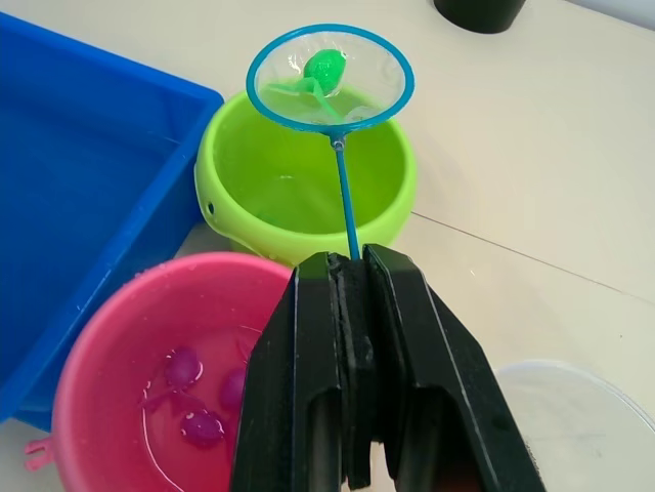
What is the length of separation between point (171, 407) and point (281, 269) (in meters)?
0.100

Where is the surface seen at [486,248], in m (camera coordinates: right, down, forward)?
(0.127, 0.005, 0.319)

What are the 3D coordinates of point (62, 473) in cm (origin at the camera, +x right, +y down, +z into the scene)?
(-8.8, 7.7, 13.2)

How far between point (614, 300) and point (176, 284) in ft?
1.060

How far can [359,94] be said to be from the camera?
184 millimetres

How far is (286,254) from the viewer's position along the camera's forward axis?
196 mm

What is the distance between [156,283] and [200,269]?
0.064ft

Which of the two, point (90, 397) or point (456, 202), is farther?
point (456, 202)

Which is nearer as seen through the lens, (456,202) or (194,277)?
(194,277)

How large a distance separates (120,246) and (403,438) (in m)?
0.172

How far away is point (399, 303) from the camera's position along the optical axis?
66 mm

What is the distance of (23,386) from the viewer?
156mm

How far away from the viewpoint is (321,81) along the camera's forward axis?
0.185 metres

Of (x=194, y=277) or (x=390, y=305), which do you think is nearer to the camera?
(x=390, y=305)

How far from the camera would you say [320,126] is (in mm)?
172

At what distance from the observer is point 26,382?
0.515 feet

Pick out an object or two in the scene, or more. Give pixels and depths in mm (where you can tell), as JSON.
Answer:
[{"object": "green fish", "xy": [324, 67], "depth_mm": 185}, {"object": "clear cup", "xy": [568, 409]}]

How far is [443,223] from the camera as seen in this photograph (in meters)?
0.320
